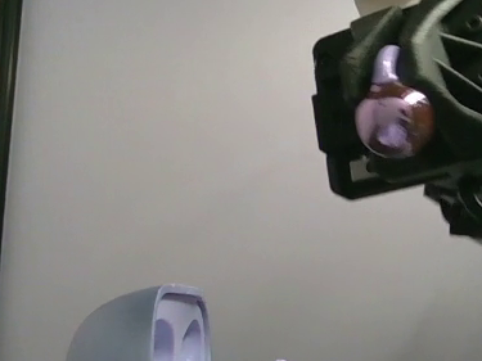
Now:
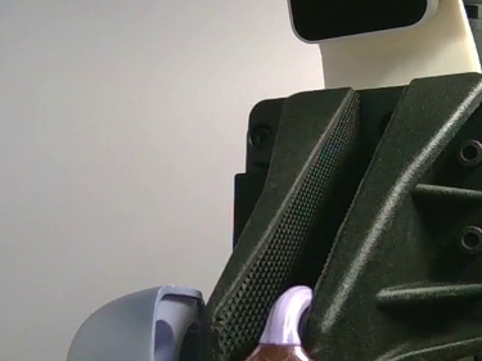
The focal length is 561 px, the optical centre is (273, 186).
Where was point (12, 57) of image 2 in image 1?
[74, 30]
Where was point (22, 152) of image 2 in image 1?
[89, 123]
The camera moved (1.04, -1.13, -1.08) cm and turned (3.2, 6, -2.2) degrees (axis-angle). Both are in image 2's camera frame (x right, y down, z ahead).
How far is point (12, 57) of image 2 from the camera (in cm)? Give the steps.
Same point in image 1: (74, 30)
Lens distortion: small
Corrected for the turn = (74, 30) rotated by (-3.2, -6, 2.2) degrees = (14, 48)
Disparity in y = 48 - 57 = -9 px, too small to triangulate
Depth by eye ≈ 92.3 cm
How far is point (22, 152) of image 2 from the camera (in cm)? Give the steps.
Same point in image 1: (89, 123)
Lens distortion: small
Corrected for the turn = (89, 123) rotated by (-3.2, -6, 2.2) degrees = (25, 144)
Disparity in y = 144 - 152 = -8 px, too small to triangulate
Depth by eye ≈ 90.1 cm
